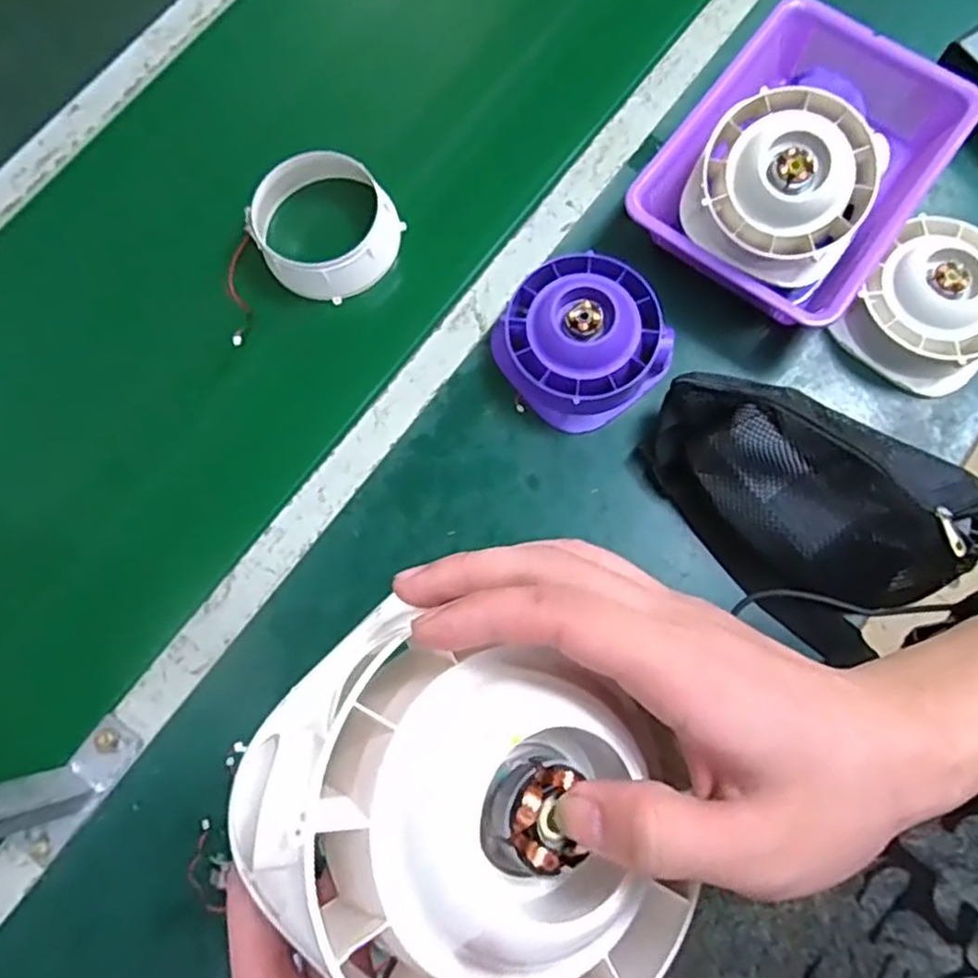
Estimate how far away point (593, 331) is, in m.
0.582
